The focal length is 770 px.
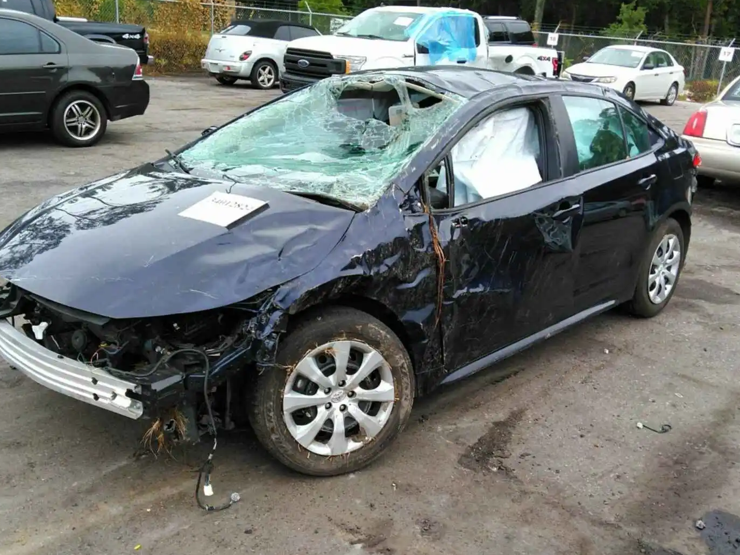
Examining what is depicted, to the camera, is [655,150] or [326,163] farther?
[655,150]

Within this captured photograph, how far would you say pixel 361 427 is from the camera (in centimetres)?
342

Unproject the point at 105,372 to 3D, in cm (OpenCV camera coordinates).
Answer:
(-103, 37, 297)

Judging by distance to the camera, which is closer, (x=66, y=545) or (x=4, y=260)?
(x=66, y=545)

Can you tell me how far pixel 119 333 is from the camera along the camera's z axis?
3.02 m

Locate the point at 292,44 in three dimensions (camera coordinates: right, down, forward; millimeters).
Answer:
(-1366, -4081, 13568)

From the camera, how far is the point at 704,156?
878 centimetres

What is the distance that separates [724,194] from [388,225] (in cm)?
788

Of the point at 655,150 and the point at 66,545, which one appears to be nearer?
the point at 66,545

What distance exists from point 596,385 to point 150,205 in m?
2.70

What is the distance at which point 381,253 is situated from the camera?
3.38m

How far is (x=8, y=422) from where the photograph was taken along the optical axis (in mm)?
3642

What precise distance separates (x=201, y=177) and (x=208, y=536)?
1.85m

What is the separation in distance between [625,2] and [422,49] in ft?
149

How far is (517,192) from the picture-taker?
161 inches

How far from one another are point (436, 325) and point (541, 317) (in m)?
0.92

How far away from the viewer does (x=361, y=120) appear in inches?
172

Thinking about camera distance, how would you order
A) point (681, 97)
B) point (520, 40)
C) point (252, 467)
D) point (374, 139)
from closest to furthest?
1. point (252, 467)
2. point (374, 139)
3. point (520, 40)
4. point (681, 97)

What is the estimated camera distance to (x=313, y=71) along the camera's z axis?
13.1 meters

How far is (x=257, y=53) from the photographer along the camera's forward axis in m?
18.1

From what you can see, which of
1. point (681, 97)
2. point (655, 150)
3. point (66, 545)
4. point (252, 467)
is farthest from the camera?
point (681, 97)

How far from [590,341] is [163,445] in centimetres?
296

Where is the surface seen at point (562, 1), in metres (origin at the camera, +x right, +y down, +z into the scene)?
(14.59, -20.92, 58.99)
